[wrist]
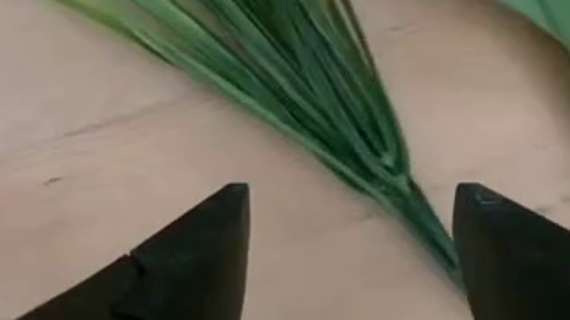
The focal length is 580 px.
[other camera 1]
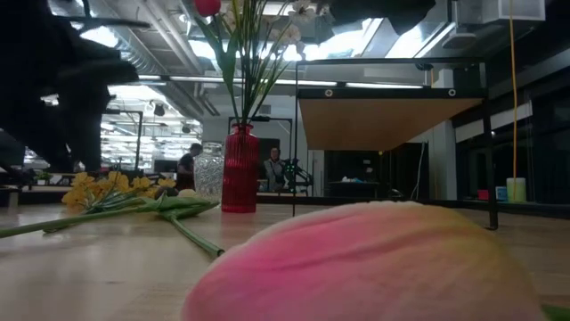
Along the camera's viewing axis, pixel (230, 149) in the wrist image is 0.155 metres out.
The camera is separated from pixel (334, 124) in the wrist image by 0.151 metres.
